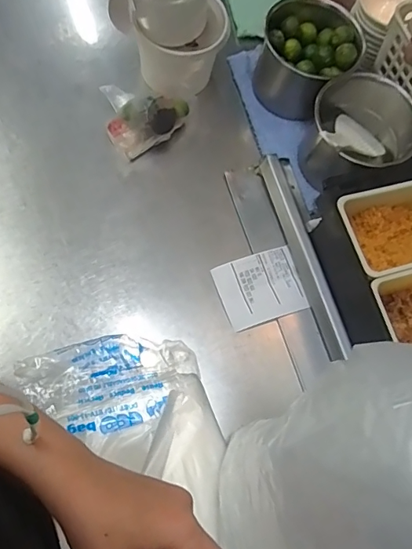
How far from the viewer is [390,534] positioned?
201 millimetres

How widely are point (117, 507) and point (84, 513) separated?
0.020m

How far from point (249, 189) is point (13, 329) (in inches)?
12.29

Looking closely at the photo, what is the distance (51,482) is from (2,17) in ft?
2.026

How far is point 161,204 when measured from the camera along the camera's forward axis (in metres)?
0.545

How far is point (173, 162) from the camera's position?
56.4 centimetres

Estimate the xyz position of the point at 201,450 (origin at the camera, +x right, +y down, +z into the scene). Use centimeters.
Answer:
(-0.5, 17.0, 42.7)

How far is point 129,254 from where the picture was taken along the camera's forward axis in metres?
0.515

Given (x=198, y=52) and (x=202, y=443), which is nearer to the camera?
(x=202, y=443)

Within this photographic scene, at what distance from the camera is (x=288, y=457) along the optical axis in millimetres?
279

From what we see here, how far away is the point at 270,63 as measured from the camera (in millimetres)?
571

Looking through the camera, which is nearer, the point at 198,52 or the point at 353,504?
the point at 353,504

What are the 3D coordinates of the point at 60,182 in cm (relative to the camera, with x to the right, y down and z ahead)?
(-17.4, -10.8, 53.9)

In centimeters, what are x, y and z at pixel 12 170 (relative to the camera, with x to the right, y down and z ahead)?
(-22.8, -12.1, 53.2)

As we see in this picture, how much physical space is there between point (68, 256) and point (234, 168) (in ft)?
0.734

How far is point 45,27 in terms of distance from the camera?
0.618m

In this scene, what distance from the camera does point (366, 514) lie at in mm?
215

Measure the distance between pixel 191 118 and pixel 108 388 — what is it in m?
0.341

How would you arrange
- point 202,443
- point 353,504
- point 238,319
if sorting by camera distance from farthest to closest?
point 238,319 > point 202,443 > point 353,504

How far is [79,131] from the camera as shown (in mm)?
569

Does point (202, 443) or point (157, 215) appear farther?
point (157, 215)

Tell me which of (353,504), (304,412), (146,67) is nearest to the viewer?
(353,504)

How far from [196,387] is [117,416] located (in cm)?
8.3
